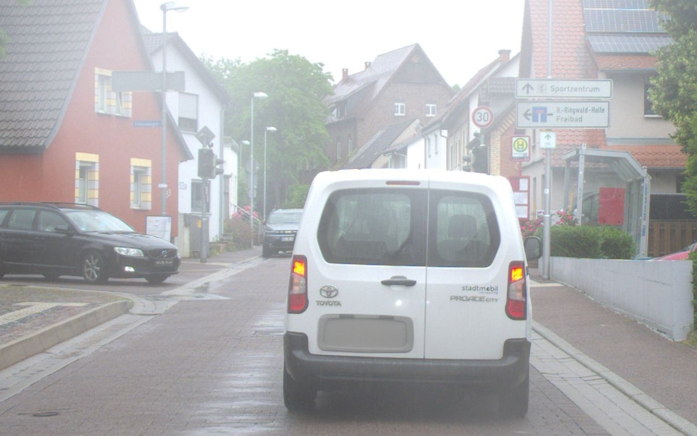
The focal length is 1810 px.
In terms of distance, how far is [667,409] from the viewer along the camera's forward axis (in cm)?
1396

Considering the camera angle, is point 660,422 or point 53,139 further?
point 53,139

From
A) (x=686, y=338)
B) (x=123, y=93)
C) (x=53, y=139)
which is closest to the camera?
(x=686, y=338)

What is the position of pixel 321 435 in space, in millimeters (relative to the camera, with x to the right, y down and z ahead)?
(-187, 1474, 12382)

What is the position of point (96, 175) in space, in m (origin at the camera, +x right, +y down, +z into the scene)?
(-6.60, -1.11, 47.58)

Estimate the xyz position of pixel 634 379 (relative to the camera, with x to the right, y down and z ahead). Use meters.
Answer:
(2.57, 1.44, 16.18)

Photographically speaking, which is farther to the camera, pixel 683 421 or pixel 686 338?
pixel 686 338

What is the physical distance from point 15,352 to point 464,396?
20.6 ft

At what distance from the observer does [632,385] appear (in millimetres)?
15728

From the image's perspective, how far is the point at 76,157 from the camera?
1832 inches

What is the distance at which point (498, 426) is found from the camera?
12603 mm

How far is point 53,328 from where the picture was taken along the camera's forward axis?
65.2ft

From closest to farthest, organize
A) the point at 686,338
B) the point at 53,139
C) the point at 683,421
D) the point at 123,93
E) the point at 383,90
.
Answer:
1. the point at 383,90
2. the point at 683,421
3. the point at 686,338
4. the point at 53,139
5. the point at 123,93

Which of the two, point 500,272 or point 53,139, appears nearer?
point 500,272

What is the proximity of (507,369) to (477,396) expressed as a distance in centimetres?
29

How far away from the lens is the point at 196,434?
12256 millimetres

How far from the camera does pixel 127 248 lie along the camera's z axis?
3343 centimetres

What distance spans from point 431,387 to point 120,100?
3776 cm

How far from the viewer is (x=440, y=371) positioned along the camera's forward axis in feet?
40.2

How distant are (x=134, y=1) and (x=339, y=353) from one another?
38.2 meters

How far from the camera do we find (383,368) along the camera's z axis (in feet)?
40.5

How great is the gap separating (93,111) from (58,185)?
2.57 m

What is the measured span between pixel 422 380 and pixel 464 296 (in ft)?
2.08
